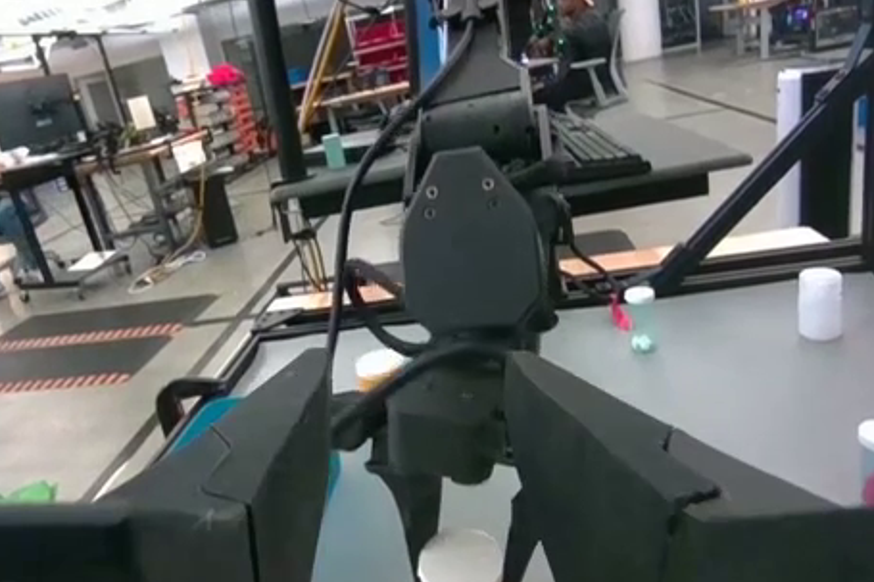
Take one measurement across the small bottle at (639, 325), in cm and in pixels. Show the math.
Actual size ≈ 6.7 cm
Opposite edges: (639, 287), (639, 352)
Size in the image = 352 - 287 = 65 px
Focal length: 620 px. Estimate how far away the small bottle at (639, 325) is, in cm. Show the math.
Depth = focal length * actual size / size in the image = 620 * 6.7 / 65 = 63.9 cm
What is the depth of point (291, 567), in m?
0.075
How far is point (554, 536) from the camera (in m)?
0.085
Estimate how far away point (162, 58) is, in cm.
496.5
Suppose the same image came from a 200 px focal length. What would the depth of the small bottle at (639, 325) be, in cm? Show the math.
Depth = focal length * actual size / size in the image = 200 * 6.7 / 65 = 20.6 cm
